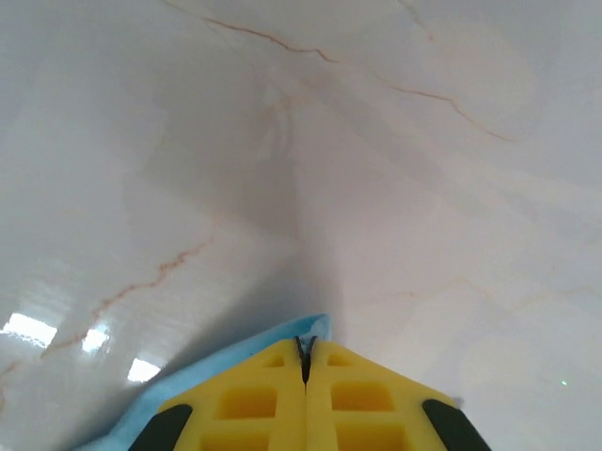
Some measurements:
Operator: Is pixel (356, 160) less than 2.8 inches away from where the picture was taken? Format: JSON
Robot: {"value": false}
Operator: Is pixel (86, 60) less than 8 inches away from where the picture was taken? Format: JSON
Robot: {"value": true}
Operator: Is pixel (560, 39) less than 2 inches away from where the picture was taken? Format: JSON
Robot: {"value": false}
